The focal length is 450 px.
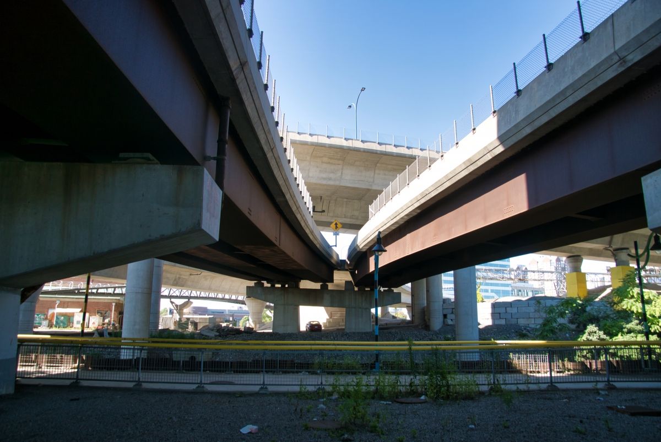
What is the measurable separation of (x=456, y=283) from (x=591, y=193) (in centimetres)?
1900

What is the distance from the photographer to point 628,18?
23.2 ft

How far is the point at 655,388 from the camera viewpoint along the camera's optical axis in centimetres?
1099

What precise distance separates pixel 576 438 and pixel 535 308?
102 feet

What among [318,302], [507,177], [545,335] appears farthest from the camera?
[318,302]

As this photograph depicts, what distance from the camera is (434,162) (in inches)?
559

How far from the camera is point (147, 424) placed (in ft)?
23.5

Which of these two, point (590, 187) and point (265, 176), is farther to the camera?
point (265, 176)

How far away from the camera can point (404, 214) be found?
16.7 meters

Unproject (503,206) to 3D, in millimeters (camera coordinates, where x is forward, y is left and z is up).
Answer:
(11445, -4428, 359)

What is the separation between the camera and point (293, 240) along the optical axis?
20.3m

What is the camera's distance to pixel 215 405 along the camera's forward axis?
29.1 feet

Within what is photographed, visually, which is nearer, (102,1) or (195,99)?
(102,1)

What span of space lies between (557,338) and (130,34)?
78.8 feet

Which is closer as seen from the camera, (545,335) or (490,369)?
(490,369)

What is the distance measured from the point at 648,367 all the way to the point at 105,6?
15.0m

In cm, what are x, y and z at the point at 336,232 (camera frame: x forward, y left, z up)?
(4088, -58, -108)

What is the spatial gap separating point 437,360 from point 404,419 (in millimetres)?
3554

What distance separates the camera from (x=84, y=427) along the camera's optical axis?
6.87 meters

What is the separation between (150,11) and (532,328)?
32402mm

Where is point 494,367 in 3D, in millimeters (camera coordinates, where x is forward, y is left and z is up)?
(11344, -4151, -3719)

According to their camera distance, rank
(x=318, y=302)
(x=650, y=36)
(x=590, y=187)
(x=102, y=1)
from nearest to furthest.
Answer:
(x=102, y=1) < (x=650, y=36) < (x=590, y=187) < (x=318, y=302)

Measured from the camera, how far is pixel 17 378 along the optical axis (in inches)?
444
